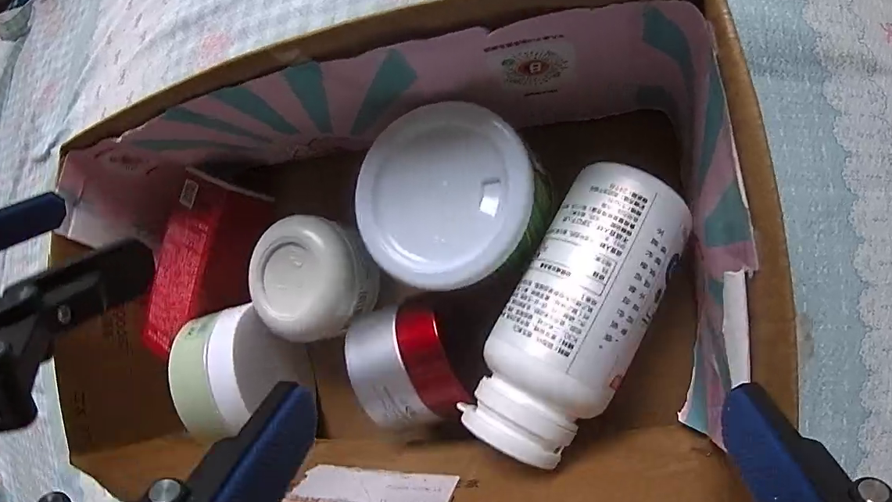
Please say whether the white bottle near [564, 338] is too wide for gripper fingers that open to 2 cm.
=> yes
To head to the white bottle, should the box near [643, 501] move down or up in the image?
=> up
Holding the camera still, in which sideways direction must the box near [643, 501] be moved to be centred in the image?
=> left
